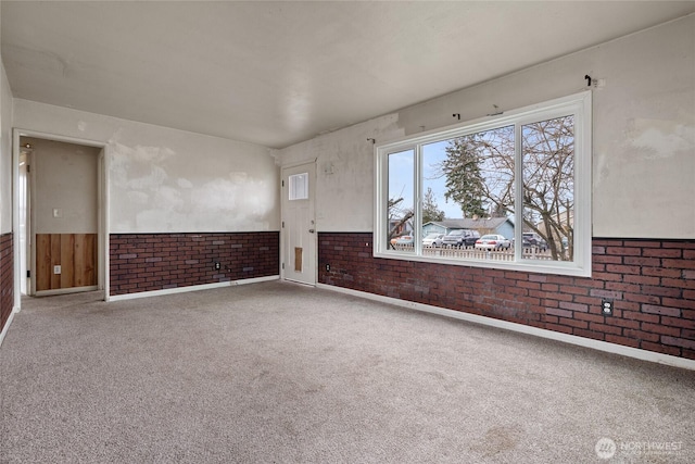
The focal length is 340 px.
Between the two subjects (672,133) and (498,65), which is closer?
(672,133)

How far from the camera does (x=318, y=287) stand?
566cm

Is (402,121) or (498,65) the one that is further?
(402,121)

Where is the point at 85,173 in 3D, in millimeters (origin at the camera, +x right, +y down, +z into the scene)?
(-4171, -933, 5422)

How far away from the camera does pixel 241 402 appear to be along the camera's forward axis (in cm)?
197

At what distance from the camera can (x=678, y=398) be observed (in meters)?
2.04

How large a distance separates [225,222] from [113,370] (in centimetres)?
364

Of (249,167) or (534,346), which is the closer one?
(534,346)

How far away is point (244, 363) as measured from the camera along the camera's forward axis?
8.32ft

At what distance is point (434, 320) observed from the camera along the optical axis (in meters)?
3.72

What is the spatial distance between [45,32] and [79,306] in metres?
3.19

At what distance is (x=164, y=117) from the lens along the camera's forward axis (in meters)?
4.69

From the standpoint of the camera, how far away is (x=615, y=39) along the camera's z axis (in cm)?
275

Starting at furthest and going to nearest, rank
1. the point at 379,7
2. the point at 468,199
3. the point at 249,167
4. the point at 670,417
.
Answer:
the point at 249,167 → the point at 468,199 → the point at 379,7 → the point at 670,417

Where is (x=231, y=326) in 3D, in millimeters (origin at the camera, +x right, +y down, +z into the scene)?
(-1179, 963, 3475)

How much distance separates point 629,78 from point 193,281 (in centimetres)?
579

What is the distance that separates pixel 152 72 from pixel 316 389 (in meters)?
3.26

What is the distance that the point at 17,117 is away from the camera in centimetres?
399

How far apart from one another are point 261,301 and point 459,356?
2838mm

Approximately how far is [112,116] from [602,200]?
5.78m

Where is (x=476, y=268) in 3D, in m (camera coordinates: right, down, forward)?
(1.38, 0.40, 3.65)

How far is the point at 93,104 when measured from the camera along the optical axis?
420 centimetres

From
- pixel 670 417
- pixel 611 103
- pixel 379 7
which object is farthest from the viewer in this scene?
pixel 611 103
